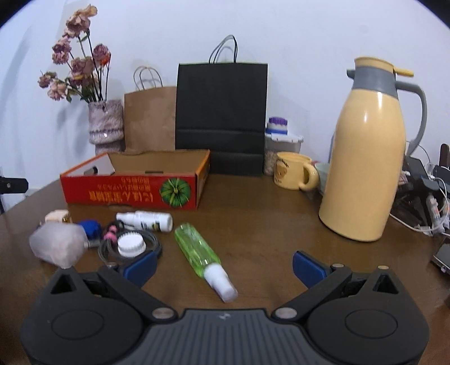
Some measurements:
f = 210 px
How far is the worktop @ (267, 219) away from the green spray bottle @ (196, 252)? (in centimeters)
17.4 cm

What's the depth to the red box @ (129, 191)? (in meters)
0.374 m

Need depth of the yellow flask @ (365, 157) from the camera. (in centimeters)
26.0 cm

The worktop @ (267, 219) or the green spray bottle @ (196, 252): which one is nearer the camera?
the green spray bottle

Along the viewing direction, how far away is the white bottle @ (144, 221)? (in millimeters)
308 mm

